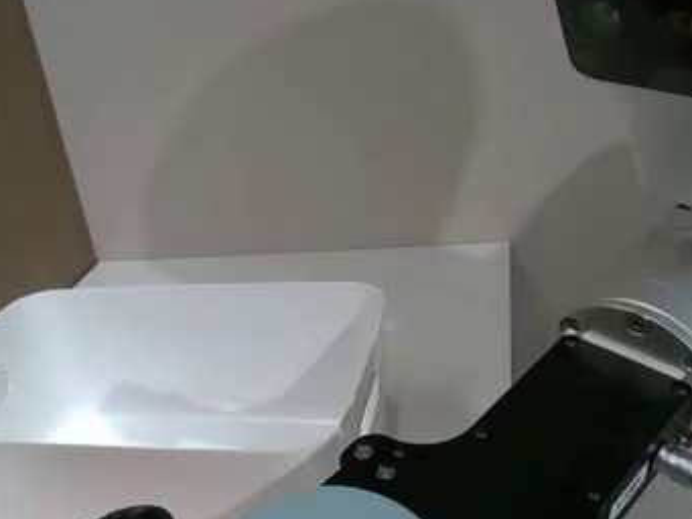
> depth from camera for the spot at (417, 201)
33.9 in
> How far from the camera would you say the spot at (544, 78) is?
31.0 in
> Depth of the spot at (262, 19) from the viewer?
31.6 in
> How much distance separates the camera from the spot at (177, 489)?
16.6 in
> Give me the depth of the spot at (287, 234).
35.5 in
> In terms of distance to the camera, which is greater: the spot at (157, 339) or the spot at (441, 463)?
the spot at (157, 339)
